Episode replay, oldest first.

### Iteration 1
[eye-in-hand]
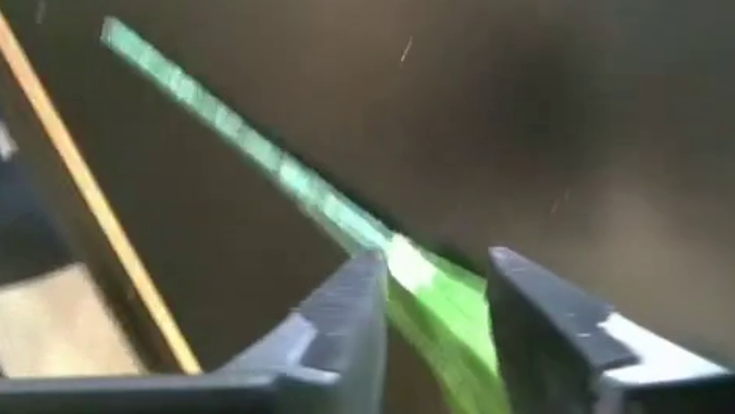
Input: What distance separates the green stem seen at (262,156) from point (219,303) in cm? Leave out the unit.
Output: 6.3
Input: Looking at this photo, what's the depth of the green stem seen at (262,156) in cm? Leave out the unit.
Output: 17.7

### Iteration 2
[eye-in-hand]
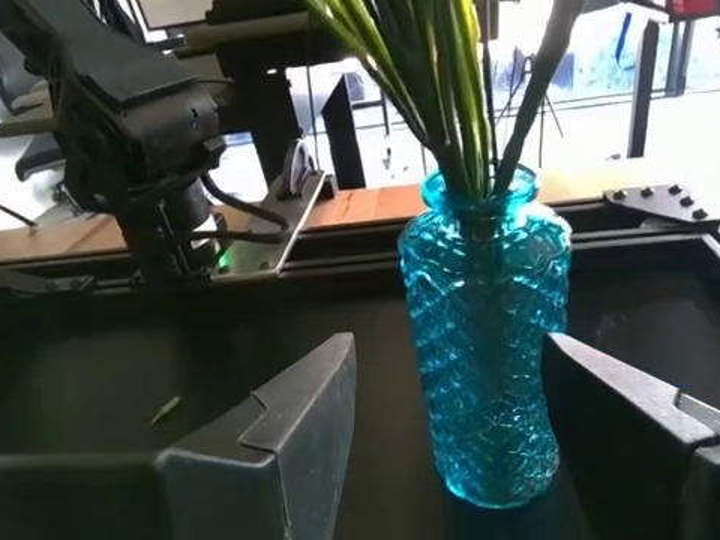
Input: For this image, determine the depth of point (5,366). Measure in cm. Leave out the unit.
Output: 35.3
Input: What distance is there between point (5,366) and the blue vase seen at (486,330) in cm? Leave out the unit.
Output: 34.7

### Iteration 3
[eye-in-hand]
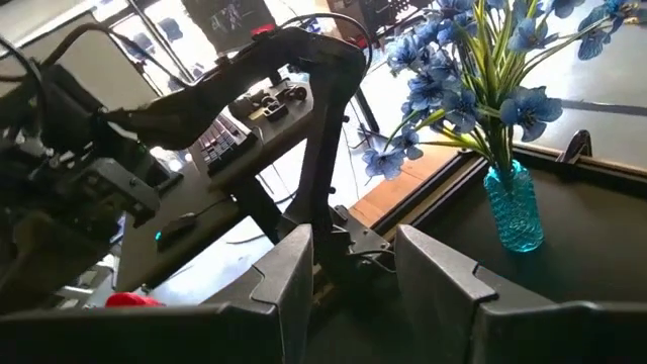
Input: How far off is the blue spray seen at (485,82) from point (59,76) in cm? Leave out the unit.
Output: 38.9
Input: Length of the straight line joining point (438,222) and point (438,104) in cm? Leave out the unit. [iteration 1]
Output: 3.8
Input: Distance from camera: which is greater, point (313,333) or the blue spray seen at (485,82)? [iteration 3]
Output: point (313,333)
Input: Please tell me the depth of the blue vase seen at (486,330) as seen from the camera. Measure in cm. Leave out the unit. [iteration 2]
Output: 14.8
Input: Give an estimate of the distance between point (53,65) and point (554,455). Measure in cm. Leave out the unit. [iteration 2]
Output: 34.0
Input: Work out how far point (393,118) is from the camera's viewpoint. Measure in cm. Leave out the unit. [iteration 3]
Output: 272.4
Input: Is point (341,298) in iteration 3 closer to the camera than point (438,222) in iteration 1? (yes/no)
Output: No
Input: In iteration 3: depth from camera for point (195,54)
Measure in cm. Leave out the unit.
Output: 312.5
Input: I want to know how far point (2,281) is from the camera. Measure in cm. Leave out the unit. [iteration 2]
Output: 38.5
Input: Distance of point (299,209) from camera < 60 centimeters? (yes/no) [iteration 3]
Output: Yes
